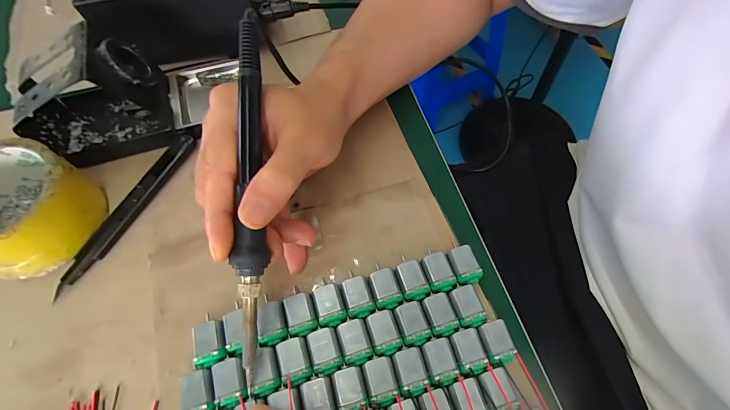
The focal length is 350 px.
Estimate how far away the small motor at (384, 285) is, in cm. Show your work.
Edge pixels: (381, 268), (392, 307)
Real size across the line of sight ≈ 2.8 cm
Size in the image = √((392 − 381)² + (307 − 268)²) = 41 px
Depth = focal length × real size ÷ size in the image = 350 × 2.8 ÷ 41 = 23.9 cm
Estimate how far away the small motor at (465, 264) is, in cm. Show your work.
Edge pixels: (458, 246), (473, 283)
Real size across the line of sight ≈ 2.9 cm
Size in the image = √((473 − 458)² + (283 − 246)²) = 40 px
Depth = focal length × real size ÷ size in the image = 350 × 2.9 ÷ 40 = 25.4 cm
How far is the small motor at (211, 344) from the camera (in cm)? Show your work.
Edge pixels: (208, 320), (208, 367)
Real size across the line of sight ≈ 3.0 cm
Size in the image = 367 − 320 = 47 px
Depth = focal length × real size ÷ size in the image = 350 × 3.0 ÷ 47 = 22.3 cm
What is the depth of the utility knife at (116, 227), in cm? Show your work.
Edge pixels: (191, 136), (53, 300)
Real size across the line of sight ≈ 16.4 cm
Size in the image = √((191 − 53)² + (300 − 136)²) = 214 px
Depth = focal length × real size ÷ size in the image = 350 × 16.4 ÷ 214 = 26.8 cm
